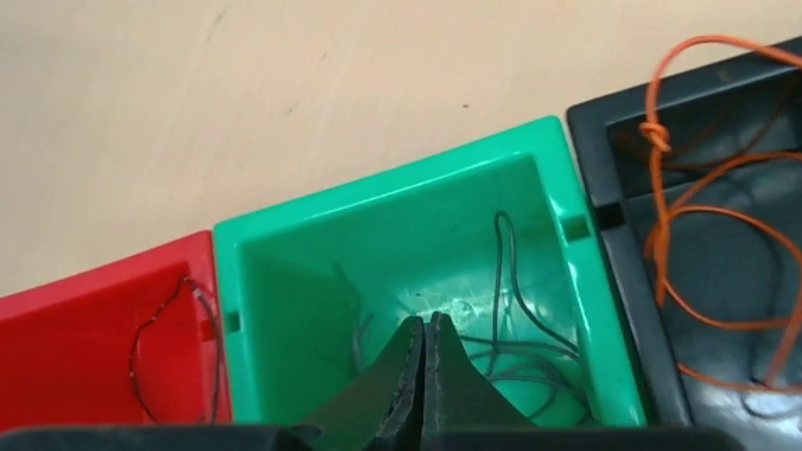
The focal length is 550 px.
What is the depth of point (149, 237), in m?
0.291
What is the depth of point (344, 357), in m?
0.222
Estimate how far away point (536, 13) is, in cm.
24.9
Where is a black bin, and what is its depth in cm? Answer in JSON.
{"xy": [734, 273], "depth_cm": 20.2}
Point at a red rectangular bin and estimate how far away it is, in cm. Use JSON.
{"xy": [98, 340], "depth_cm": 23.7}
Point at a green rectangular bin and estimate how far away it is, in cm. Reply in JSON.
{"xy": [379, 249], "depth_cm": 20.8}
